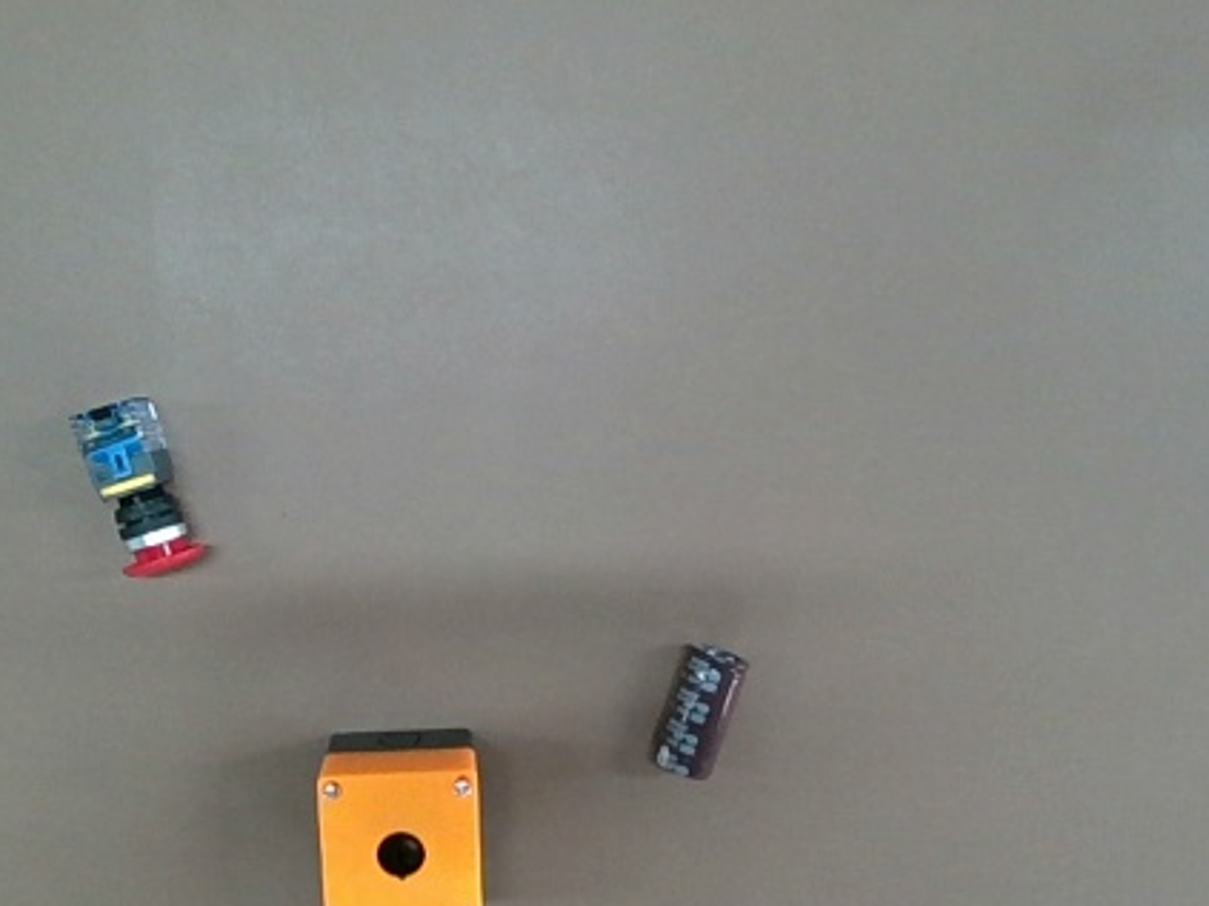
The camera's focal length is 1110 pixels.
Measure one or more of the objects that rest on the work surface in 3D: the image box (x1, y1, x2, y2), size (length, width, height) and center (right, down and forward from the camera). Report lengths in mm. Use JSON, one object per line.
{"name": "black cylindrical capacitor", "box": [655, 646, 749, 780], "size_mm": [64, 28, 28], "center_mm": [45, 126, 545]}

